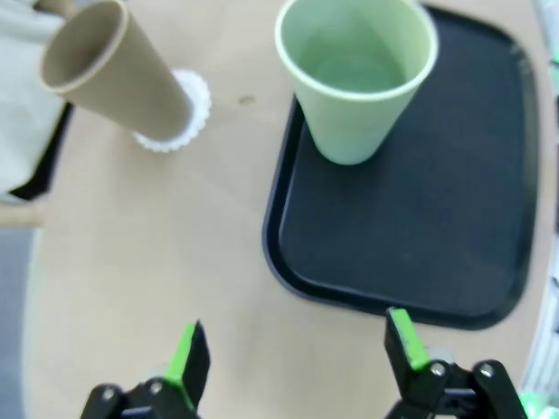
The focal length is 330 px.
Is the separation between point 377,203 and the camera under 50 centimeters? Yes.
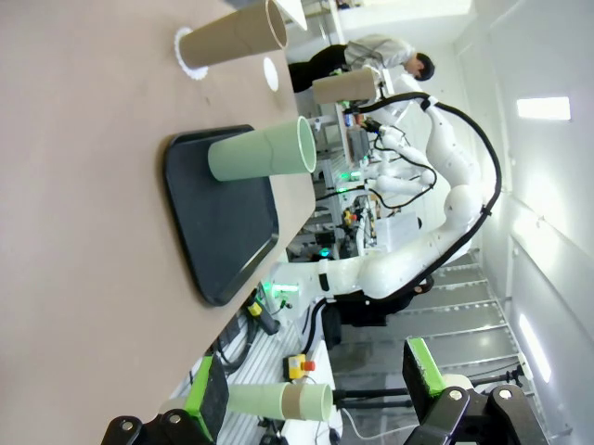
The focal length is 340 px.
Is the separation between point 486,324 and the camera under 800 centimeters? Yes.
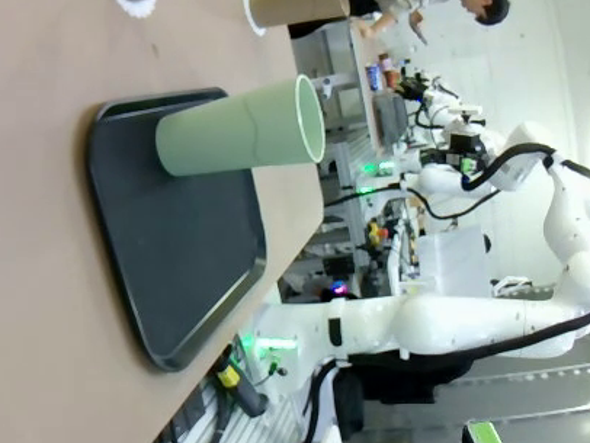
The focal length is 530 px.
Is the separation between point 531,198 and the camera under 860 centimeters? Yes.
